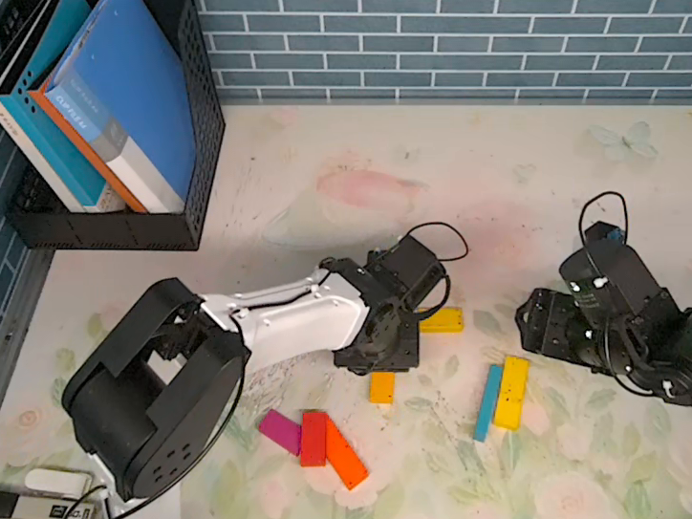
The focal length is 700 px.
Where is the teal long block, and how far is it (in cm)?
(491, 390), 87.8 cm
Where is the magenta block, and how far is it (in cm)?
(273, 426), 87.2 cm
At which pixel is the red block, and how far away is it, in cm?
(314, 443), 84.3 cm
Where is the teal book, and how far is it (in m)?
(9, 92), 0.814 m
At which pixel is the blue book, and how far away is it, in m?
(126, 83), 1.023 m
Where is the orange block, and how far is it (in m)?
(343, 459), 0.851 m
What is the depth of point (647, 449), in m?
0.869
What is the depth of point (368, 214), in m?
1.099
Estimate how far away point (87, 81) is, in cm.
86.1
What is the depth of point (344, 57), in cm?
120.4
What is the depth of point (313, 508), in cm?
82.1
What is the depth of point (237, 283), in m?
1.011
